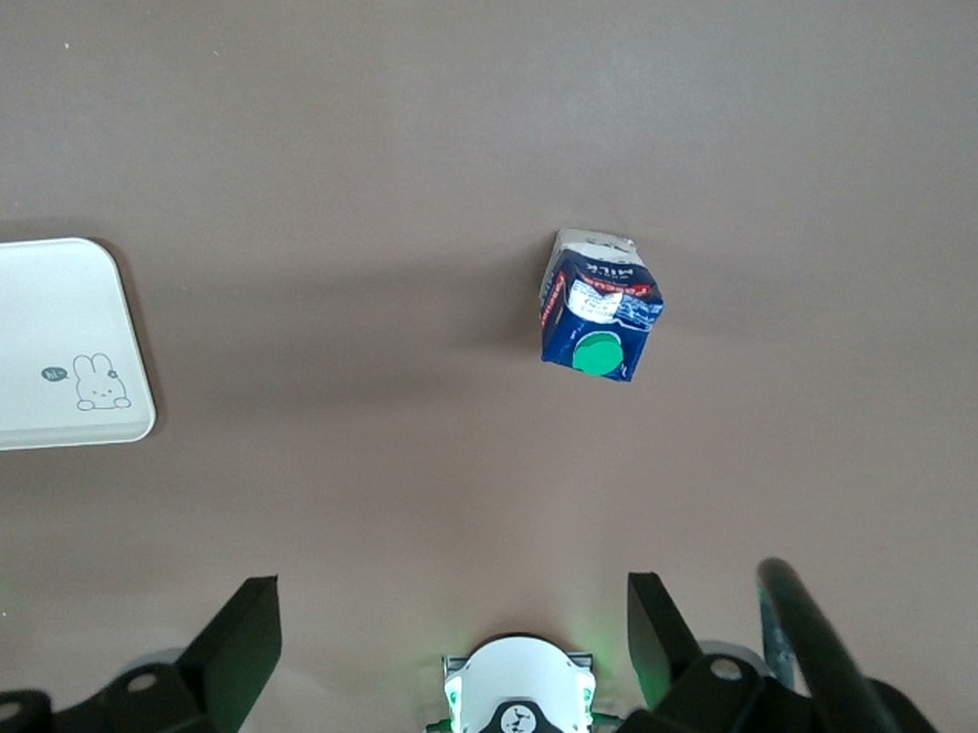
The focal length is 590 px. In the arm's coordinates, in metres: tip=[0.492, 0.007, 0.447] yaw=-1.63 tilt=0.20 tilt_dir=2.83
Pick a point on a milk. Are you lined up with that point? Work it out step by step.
Milk: pixel (601, 309)
Where the gripper would land: (499, 292)
Offset right in the picture ≈ 0.074 m
Offset up in the picture ≈ 0.025 m (as if seen from straight overhead; perspective puts the point's pixel below the landing spot)
Picture right, in the arm's axes = (cos(yaw), sin(yaw)) = (cos(-1.63), sin(-1.63)) = (-0.059, -0.998)
Picture up, in the arm's axes = (-sin(yaw), cos(yaw)) = (0.998, -0.059)
Move = offset right * picture right + offset up * picture up = 0.074 * (-0.059, -0.998) + 0.025 * (0.998, -0.059) = (0.021, -0.075) m
Goal = tip + move = (0.492, 0.007) + (0.021, -0.075) = (0.513, -0.068) m
Distance to move = sqrt(0.021^2 + (-0.075)^2) = 0.078 m
Lined up (within 0.02 m)? 0.078 >= 0.02, so no
